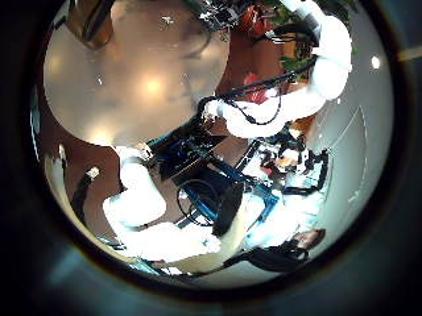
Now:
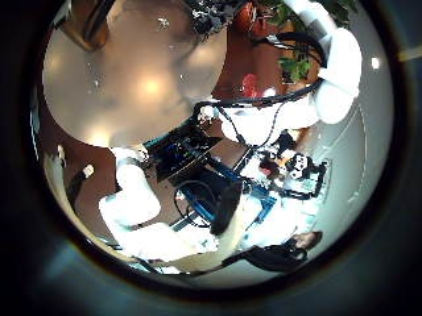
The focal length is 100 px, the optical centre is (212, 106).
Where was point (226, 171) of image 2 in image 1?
[228, 170]
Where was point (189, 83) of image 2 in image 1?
[193, 81]
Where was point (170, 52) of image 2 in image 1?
[174, 50]
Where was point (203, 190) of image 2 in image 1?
[206, 189]
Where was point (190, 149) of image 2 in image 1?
[194, 148]
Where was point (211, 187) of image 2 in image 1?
[214, 186]
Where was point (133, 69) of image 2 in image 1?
[138, 67]
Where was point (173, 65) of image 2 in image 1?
[177, 63]
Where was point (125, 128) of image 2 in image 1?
[129, 127]
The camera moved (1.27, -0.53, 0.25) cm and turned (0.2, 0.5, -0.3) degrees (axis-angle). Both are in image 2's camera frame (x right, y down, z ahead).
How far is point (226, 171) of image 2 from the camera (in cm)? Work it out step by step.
Same point in image 1: (228, 170)
Lens distortion: too large to triangulate
Depth: about 70.3 cm
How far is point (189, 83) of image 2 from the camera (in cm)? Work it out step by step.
Same point in image 1: (193, 81)
Lens distortion: small
Corrected for the turn = (193, 81) rotated by (-0.2, -0.5, 0.3) degrees = (192, 81)
Disparity in x = 192 - 189 = 3 px, too small to triangulate
Depth: about 40.3 cm
